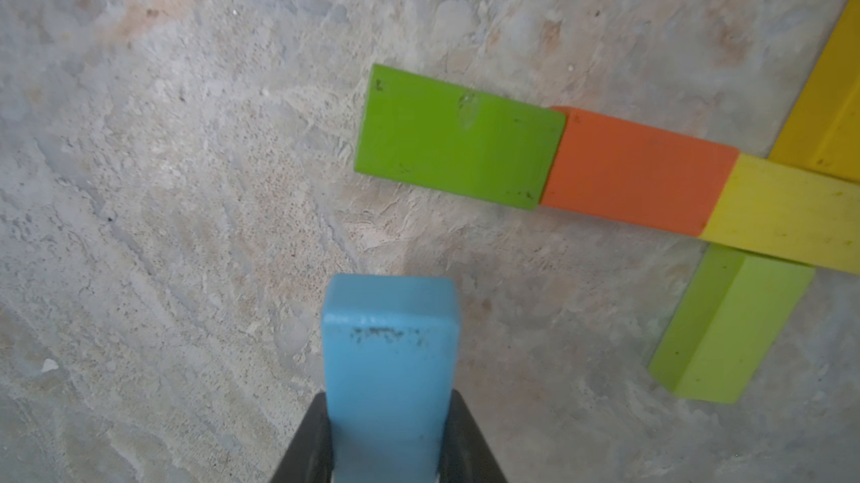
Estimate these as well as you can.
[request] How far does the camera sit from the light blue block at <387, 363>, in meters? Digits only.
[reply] 0.074
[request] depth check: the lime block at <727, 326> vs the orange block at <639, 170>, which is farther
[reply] lime block
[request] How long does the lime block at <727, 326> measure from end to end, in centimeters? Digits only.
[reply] 6.3
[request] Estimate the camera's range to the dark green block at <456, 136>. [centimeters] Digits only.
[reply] 10.6
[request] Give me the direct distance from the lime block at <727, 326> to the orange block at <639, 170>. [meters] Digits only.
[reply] 0.082
